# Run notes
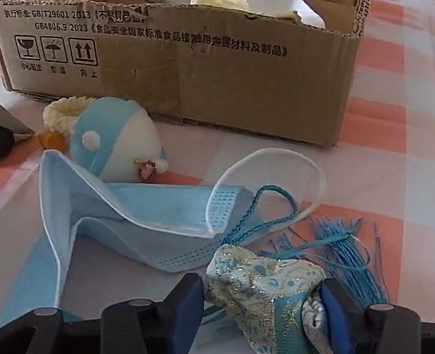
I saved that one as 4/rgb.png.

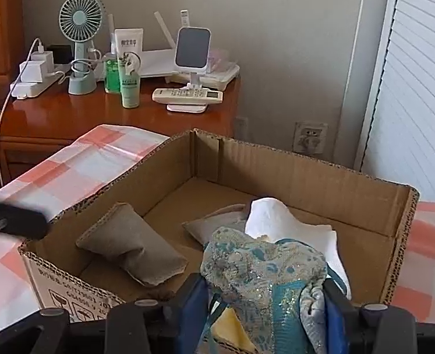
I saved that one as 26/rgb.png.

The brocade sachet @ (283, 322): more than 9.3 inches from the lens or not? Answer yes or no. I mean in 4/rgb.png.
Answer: no
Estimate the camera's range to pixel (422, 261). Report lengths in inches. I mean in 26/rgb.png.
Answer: 15.4
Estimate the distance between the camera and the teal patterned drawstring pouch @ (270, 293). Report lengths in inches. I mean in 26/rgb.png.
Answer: 4.8
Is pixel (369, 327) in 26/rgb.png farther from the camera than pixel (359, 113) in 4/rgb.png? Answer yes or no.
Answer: no
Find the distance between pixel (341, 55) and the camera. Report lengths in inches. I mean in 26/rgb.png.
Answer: 39.2
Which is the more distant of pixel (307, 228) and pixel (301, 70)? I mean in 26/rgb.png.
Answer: pixel (301, 70)
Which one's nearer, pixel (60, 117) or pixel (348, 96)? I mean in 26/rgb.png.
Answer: pixel (60, 117)
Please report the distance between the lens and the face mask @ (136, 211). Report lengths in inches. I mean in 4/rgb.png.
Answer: 7.2
